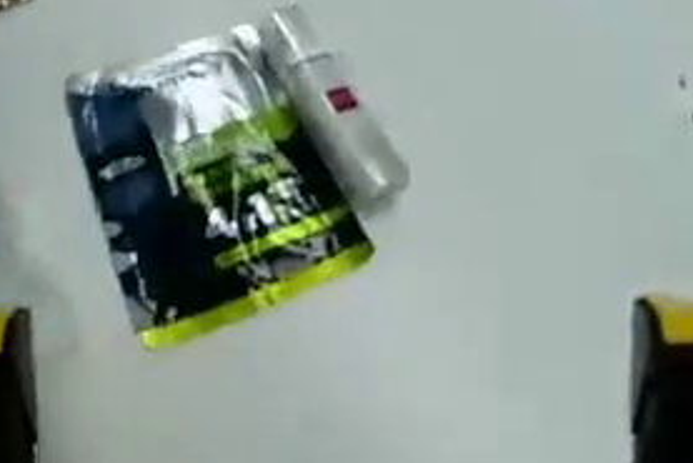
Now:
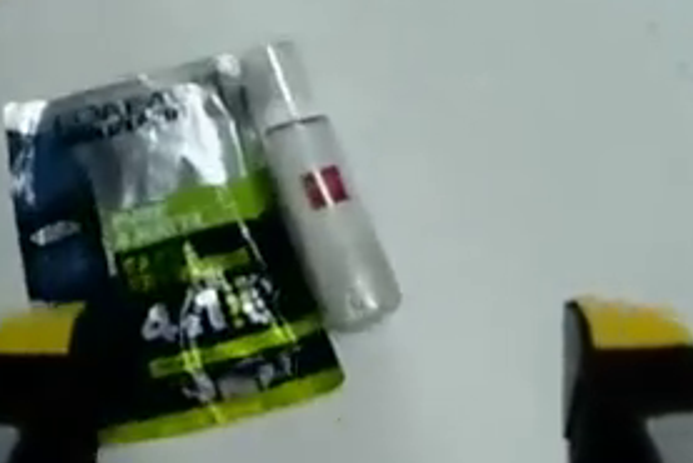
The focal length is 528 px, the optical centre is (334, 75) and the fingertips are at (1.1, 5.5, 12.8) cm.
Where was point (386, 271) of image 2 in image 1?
[393, 157]
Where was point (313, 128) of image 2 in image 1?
[321, 63]
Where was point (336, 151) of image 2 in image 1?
[343, 77]
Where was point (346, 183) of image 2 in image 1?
[354, 96]
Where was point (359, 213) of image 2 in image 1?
[366, 118]
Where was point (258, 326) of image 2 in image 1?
[300, 217]
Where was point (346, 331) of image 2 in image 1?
[370, 211]
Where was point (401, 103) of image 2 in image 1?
[382, 51]
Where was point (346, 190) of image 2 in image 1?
[354, 101]
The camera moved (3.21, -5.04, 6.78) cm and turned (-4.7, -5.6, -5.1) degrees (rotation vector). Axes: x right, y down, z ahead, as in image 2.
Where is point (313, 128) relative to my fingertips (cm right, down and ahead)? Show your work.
Same point in image 1: (321, 63)
Lens distortion: small
Without the rotation = (321, 63) rotated by (4.7, 5.6, 5.1) degrees = (376, 21)
Shift in y = 21 - 128 = -107 px
Pixels from centre = 21 - 75 = -54 px
Depth = (focal length × move down - pixels from centre × move ahead) / shift = (528 × (-5.04) - (-54) × 6.78) / (-107) = (-2661.12 - (-366.12)) / (-107) = -2295 / (-107) = 21.4 cm
Right of the camera = (x - centre x) × depth / focal length = (313 - 334) × 21.4 / 528 = -0.9 cm
Down from the camera = (y - centre y) × depth / focal length = (128 - 75) × 21.4 / 528 = 2.1 cm
Offset = (right, down, depth) - fingertips = (-0.9, 2.1, 21.4) - (1.1, 5.5, 12.8) = (-2.0, -3.4, 8.6) cm
If I closed now, would that point be between the fingertips? no
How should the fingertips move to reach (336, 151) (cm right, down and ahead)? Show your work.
Same point in image 1: (343, 77)
Lens distortion: small
Without the rotation = (343, 77) rotated by (4.7, 5.6, 5.1) degrees = (397, 37)
Shift in y = 37 - 151 = -114 px
Pixels from centre = 37 - 75 = -38 px
Depth = (focal length × move down - pixels from centre × move ahead) / shift = (528 × (-5.04) - (-38) × 6.78) / (-114) = (-2661.12 - (-257.64)) / (-114) = -2403.48 / (-114) = 21.1 cm
Right of the camera = (x - centre x) × depth / focal length = (336 - 334) × 21.1 / 528 = 0.1 cm
Down from the camera = (y - centre y) × depth / focal length = (151 - 75) × 21.1 / 528 = 3.0 cm
Offset = (right, down, depth) - fingertips = (0.1, 3.0, 21.1) - (1.1, 5.5, 12.8) = (-1.0, -2.5, 8.3) cm
If I closed now, would that point be between the fingertips? no
